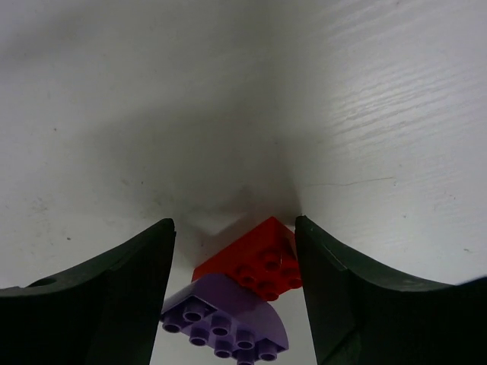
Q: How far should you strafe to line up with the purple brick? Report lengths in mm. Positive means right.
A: -5
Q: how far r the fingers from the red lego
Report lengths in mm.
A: 23
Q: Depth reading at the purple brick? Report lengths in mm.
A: 140
